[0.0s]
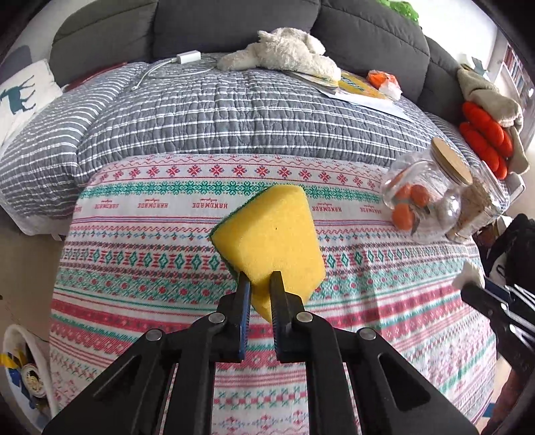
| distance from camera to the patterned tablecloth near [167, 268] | 0.187 m |
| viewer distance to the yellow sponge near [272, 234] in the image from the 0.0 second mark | 0.115 m |
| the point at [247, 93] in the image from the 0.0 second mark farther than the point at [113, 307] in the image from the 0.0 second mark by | 0.129 m |
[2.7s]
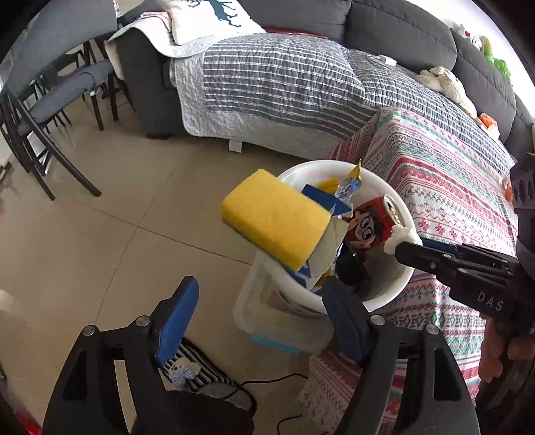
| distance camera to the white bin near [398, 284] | 0.164 m |
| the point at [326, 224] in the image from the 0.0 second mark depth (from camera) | 0.238 m |
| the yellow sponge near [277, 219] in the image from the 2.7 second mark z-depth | 0.162 m |
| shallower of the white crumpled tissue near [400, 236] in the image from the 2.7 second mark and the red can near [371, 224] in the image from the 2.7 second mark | the white crumpled tissue |
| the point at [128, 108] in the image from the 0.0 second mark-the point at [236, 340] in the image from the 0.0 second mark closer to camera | the point at [236, 340] in the image from the 0.0 second mark |
